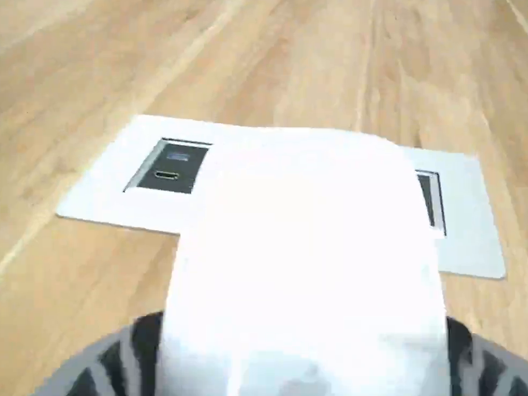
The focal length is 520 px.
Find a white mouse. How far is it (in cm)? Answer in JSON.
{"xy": [301, 364], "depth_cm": 9.5}
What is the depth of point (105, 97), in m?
0.40
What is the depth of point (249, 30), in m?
0.55
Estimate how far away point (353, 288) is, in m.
0.10
